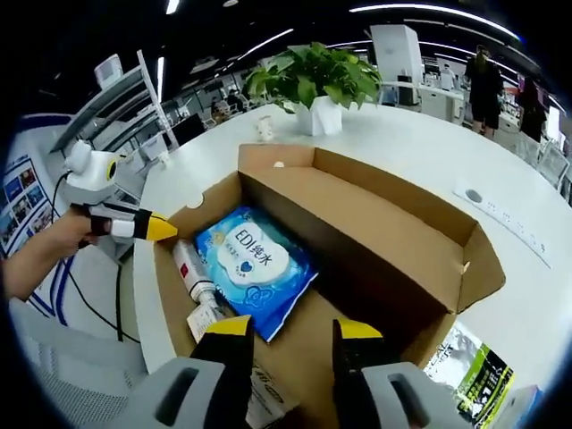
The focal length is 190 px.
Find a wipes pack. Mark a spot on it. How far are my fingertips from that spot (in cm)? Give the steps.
Where the fingertips would meet: at (308, 307), depth ≈ 12.8 cm
Wipes pack: at (261, 272), depth ≈ 20.7 cm
Ahead = object depth - fingertip depth = 20.7 - 12.8 = 7.9 cm
Right of the fingertips ≈ -4.7 cm
Down from the fingertips ≈ -0.9 cm
Total distance = √(ahead² + right² + down²) = √(7.9² + (-4.7)² + (-0.9)²) = 9.2 cm
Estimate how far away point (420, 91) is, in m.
1.760
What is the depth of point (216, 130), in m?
1.084
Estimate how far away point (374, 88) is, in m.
0.366
